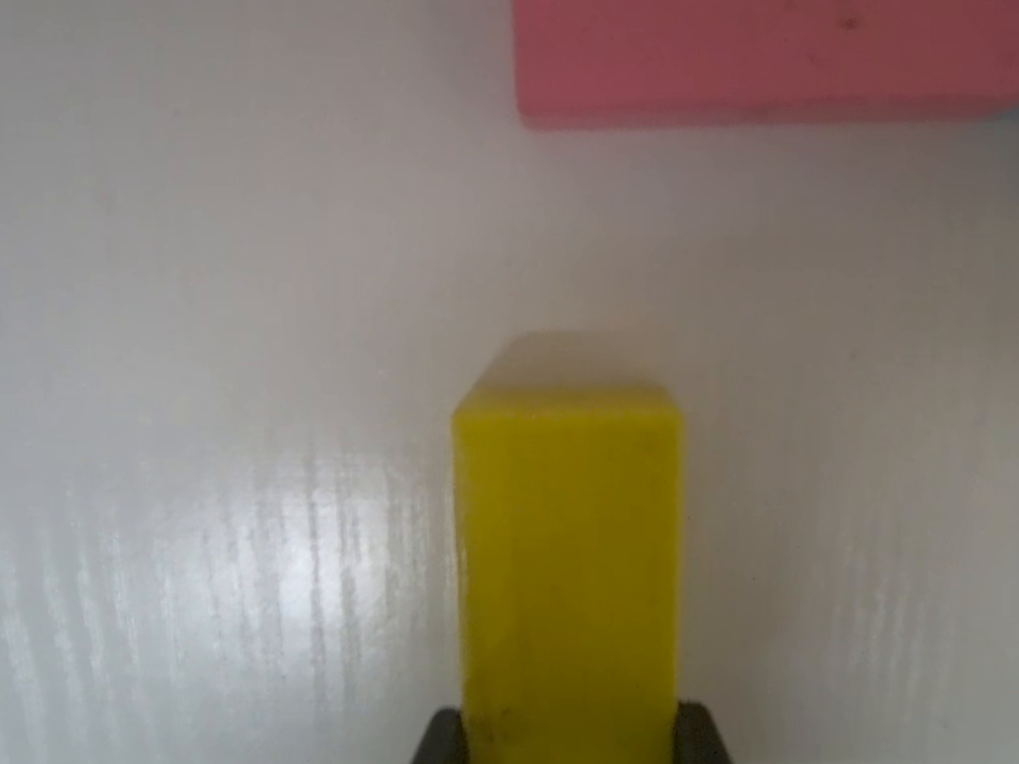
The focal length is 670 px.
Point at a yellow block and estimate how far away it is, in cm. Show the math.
Location: (566, 454)
Edges: (464, 677), (674, 677)
Size in pixels = 674 - 464 = 210 px
Real size: about 2.6 cm
Depth = focal length * real size / size in pixels = 670 * 2.6 / 210 = 8.3 cm
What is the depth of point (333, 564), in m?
0.099
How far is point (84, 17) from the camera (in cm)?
8.4
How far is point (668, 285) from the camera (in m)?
0.093
